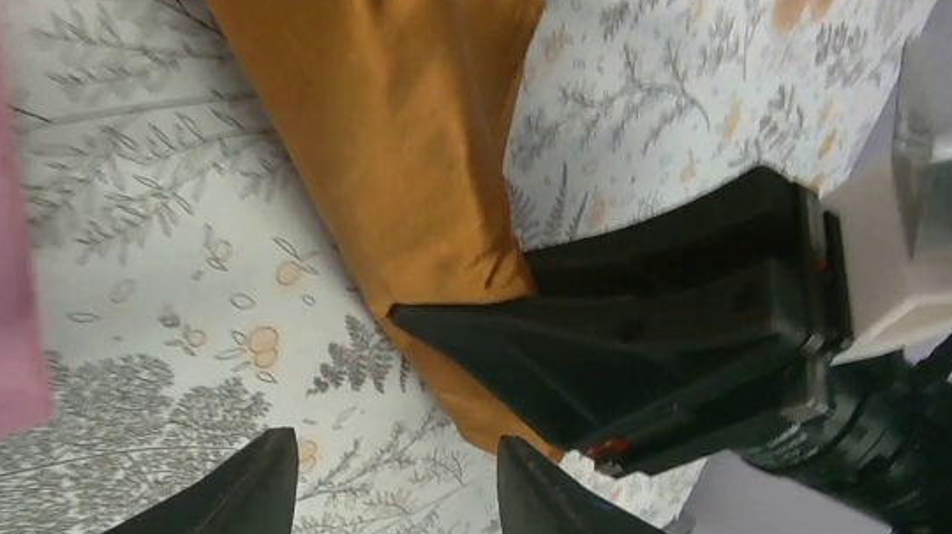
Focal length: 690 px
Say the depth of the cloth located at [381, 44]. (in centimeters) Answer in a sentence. The z-distance from the camera to the cloth located at [381, 44] is 15.2 centimeters.
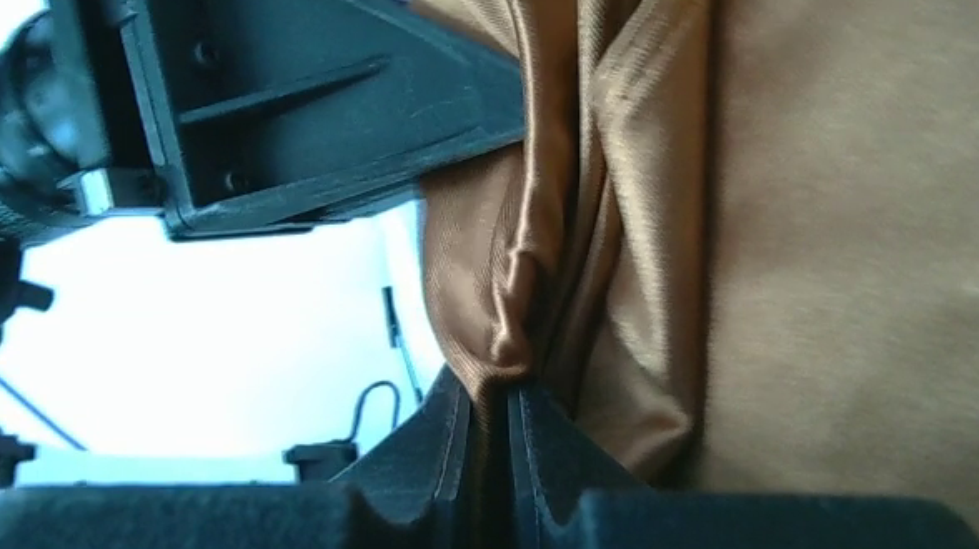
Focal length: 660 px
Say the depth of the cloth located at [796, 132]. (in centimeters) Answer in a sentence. The z-distance from the camera to the cloth located at [796, 132] is 8.7 centimeters.
